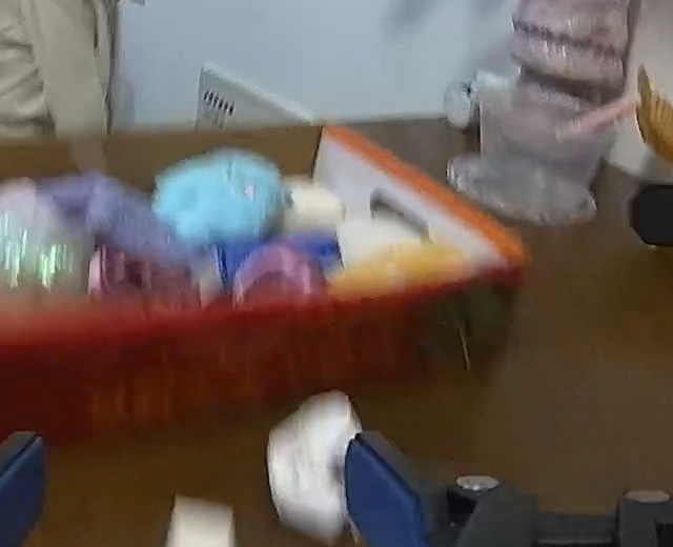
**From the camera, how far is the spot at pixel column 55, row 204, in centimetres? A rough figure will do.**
44 cm

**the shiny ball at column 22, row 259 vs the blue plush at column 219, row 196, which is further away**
The blue plush

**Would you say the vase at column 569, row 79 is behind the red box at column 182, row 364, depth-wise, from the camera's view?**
Yes

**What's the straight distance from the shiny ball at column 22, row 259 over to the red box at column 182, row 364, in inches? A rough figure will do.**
4 in

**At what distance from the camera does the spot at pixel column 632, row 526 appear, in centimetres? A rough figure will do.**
9 cm

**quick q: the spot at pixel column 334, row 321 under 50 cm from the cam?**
Yes

